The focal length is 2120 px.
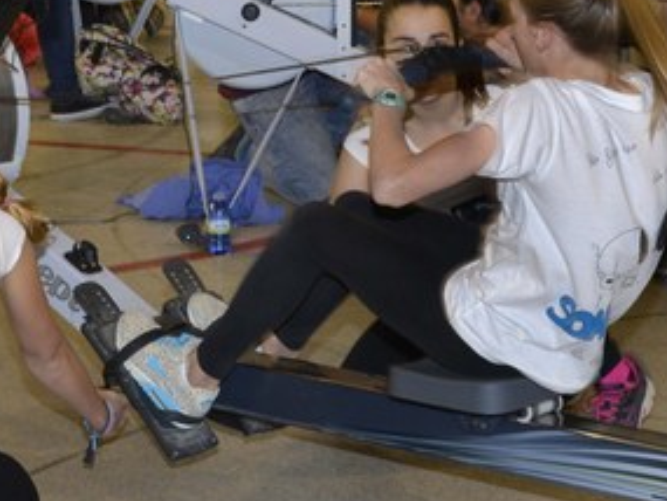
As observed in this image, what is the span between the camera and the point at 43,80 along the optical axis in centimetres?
863

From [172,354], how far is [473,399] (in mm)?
725

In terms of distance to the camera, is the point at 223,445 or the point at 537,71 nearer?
the point at 537,71

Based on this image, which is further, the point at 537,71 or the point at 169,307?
the point at 169,307

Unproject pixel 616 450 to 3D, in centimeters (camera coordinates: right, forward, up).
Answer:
(47, 357, -33)

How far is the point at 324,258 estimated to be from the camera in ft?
12.7

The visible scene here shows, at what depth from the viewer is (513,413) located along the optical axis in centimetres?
372

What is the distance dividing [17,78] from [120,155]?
2.84m

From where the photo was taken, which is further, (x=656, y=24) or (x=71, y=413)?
(x=71, y=413)

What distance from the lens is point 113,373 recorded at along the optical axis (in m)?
4.17

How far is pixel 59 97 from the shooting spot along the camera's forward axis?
7323mm

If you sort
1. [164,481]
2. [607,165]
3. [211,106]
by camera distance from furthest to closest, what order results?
[211,106], [164,481], [607,165]

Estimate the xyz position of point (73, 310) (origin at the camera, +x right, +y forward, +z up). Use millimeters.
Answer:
(-540, 4426, -123)

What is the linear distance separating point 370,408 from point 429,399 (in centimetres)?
20

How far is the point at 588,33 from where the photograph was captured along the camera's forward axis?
3.62 m

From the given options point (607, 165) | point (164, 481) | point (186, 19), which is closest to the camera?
point (607, 165)

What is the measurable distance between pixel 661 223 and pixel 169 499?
1170 millimetres

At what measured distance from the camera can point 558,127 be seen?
3536mm

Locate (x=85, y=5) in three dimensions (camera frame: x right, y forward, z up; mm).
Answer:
(-1055, 8994, 1040)

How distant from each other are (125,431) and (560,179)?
4.70 feet

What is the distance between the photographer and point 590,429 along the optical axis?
11.9 feet

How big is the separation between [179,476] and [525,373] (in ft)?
3.20

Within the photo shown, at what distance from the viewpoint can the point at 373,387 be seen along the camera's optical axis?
392 centimetres
